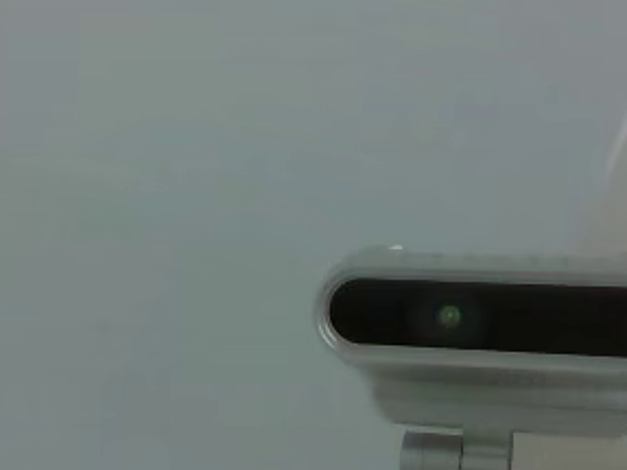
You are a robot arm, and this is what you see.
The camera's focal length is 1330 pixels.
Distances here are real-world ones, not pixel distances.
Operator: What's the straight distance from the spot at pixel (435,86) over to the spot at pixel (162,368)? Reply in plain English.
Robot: Approximately 21.7 centimetres.
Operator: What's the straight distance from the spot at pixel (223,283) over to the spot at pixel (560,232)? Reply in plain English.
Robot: Approximately 18.4 centimetres.
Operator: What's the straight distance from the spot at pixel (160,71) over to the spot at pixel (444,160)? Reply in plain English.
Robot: Approximately 17.0 centimetres.
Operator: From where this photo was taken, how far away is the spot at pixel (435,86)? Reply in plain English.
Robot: Somewhere near 75.0 centimetres.
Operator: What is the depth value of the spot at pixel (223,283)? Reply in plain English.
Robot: It's 74.7 centimetres away.
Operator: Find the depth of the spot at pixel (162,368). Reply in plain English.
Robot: 74.4 centimetres from the camera.
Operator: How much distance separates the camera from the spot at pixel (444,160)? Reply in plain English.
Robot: The depth is 74.3 centimetres.
